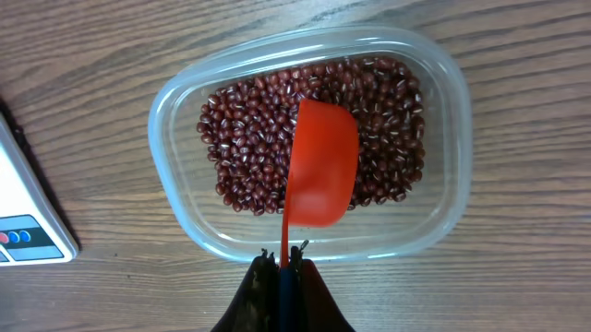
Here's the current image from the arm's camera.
Quick one: depth of pixel (x=330, y=305) in centimetres? 6.4
Estimate the distance from the camera to pixel (x=493, y=157). I need it in centimetres. 20.2
How far from the camera would you say pixel (x=339, y=283) is in centimetres? 26.5
